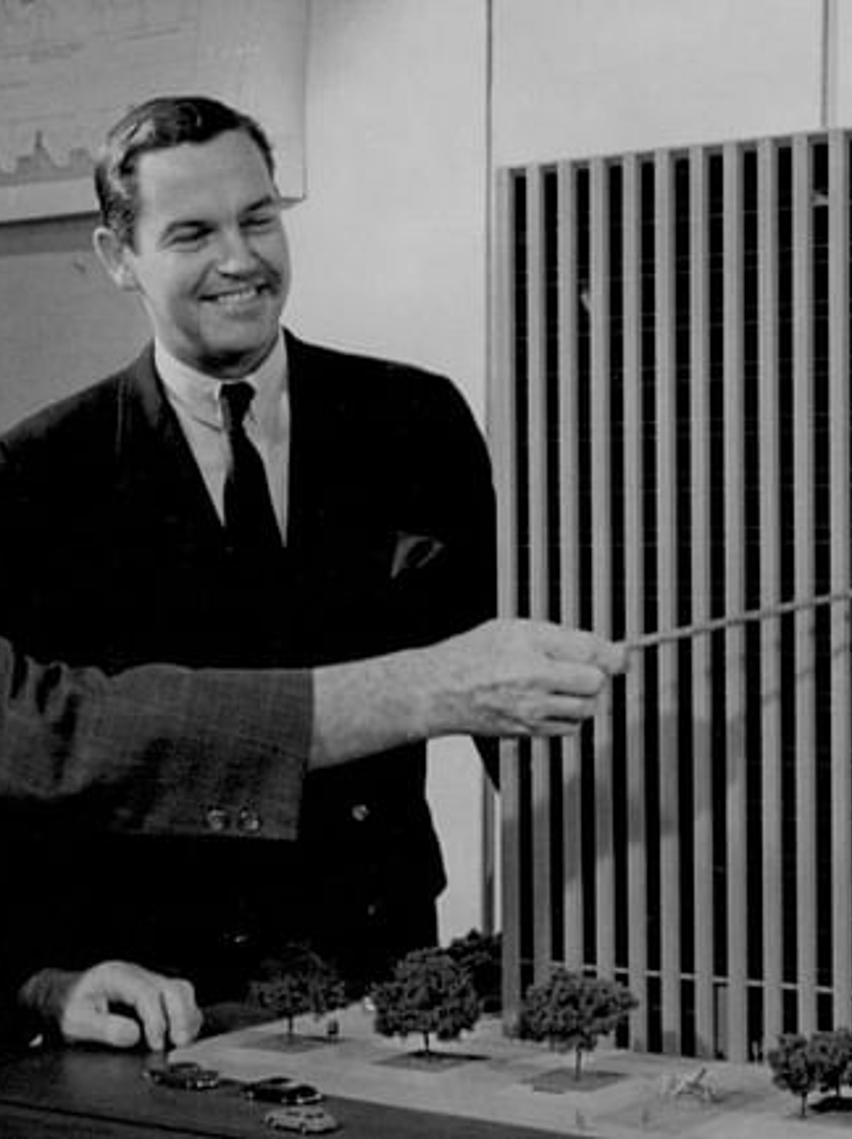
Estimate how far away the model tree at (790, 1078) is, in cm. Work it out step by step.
Opposite edges: (779, 1036), (805, 1114)
Actual size ≈ 11.2 cm
Apparent size = √((805 − 779)² + (1114 − 1036)²) = 82 px
Focal length ≈ 2240 px
Distance from the camera = focal length × actual size / apparent size = 2240 × 11.2 / 82 = 306.0 cm
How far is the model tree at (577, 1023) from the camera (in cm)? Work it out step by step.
Opposite edges: (635, 996), (573, 1077)
Actual size ≈ 14.8 cm
Apparent size = √((635 − 573)² + (1077 − 996)²) = 102 px
Distance from the camera = focal length × actual size / apparent size = 2240 × 14.8 / 102 = 325.0 cm
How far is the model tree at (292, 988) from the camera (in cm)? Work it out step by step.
Opposite edges: (266, 959), (334, 1014)
Actual size ≈ 13.9 cm
Apparent size = √((334 − 266)² + (1014 − 959)²) = 87 px
Distance from the camera = focal length × actual size / apparent size = 2240 × 13.9 / 87 = 357.9 cm
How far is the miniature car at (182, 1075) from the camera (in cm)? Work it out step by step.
Opposite edges: (147, 1073), (227, 1083)
Actual size ≈ 11.8 cm
Apparent size = √((227 − 147)² + (1083 − 1073)²) = 81 px
Distance from the camera = focal length × actual size / apparent size = 2240 × 11.8 / 81 = 326.3 cm
